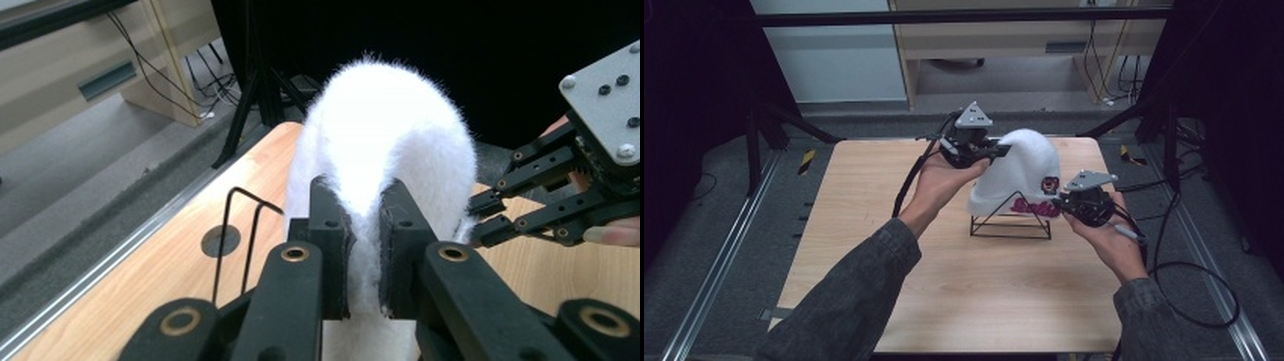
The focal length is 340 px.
(1) how far apart the spot at pixel (437, 353) and the spot at pixel (454, 50)
A: 51.8 inches
B: 101.8 inches
C: 26.4 inches
Solution: A
(2) From the camera, how far is the spot at pixel (437, 353)?
A: 5.3 inches
B: 2.6 inches
Solution: B
(3) What is the distance between the camera and the spot at pixel (469, 36)?
A: 25.3 inches
B: 45.0 inches
Solution: B
(4) Based on this photo, what's the distance between the spot at pixel (90, 168) and the spot at pixel (221, 205)?
A: 25.7 inches
B: 52.0 inches
Solution: B
